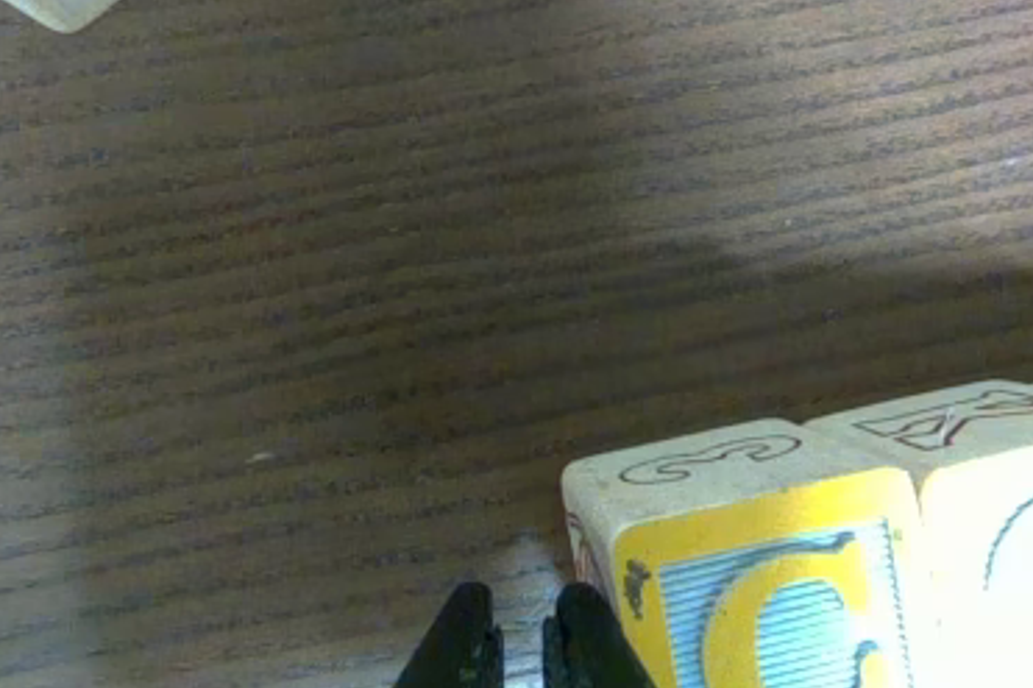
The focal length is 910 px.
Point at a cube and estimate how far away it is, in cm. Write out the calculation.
Pixel: (742, 522)
Endpoints: (630, 642), (921, 582)
Span in pixels = sqrt((921 - 630)^2 + (642 - 582)^2) = 297 px
Actual span ≈ 2.8 cm
Distance = focal length * actual span / span in pixels = 910 * 2.8 / 297 = 8.6 cm
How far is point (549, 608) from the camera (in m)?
0.111
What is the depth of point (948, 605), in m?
0.084
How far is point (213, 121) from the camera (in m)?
0.105
